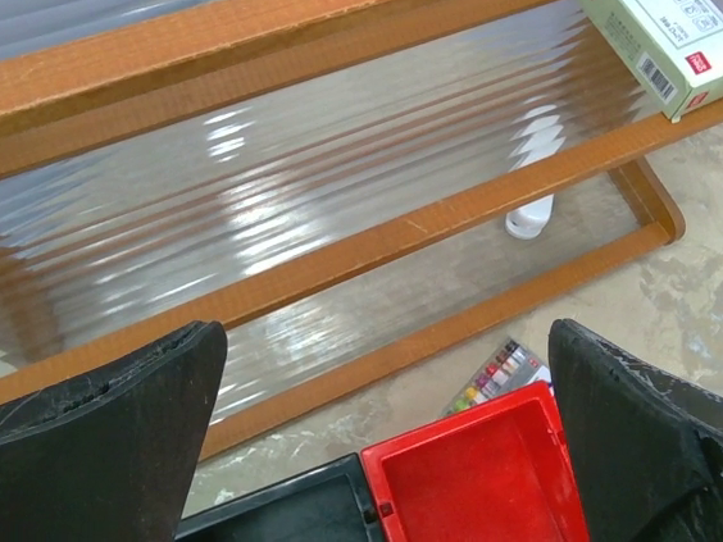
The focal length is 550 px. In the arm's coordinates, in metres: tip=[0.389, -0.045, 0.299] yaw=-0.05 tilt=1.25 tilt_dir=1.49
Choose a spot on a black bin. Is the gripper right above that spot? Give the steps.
Black bin: at (315, 506)
Spot straight below the gripper: (360, 426)
Offset right in the image ≈ -0.024 m
Offset up in the image ≈ -0.051 m
Image right, in the arm's axes = (cos(yaw), sin(yaw)) = (cos(-0.05), sin(-0.05)) = (0.999, -0.050)
Image up, in the arm's axes = (-sin(yaw), cos(yaw)) = (0.050, 0.999)
Move = offset right × image right + offset up × image up = -0.024 × (0.999, -0.050) + (-0.051) × (0.050, 0.999) = (-0.027, -0.050) m
Target = tip + move = (0.389, -0.045) + (-0.027, -0.050) = (0.362, -0.095) m
Distance to move = √((-0.027)² + (-0.050)²) = 0.057 m
Lined up (within 0.02 m)? 0.057 ≥ 0.02, so no
